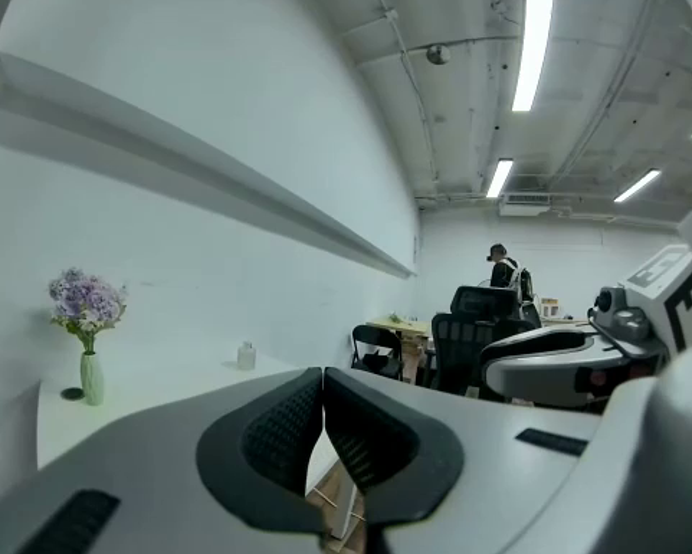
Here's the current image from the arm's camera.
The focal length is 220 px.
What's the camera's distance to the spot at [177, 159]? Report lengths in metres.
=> It's roughly 0.550 m from the lens.
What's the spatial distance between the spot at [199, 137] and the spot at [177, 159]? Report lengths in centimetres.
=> That's roughly 16.5 cm.
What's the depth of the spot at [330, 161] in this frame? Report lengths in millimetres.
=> The spot at [330, 161] sits about 1168 mm away.
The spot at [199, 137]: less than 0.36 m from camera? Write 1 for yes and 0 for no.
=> 0
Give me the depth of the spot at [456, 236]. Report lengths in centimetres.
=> The depth is 450.7 cm.
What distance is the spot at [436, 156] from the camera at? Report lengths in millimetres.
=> 3177 mm, roughly.
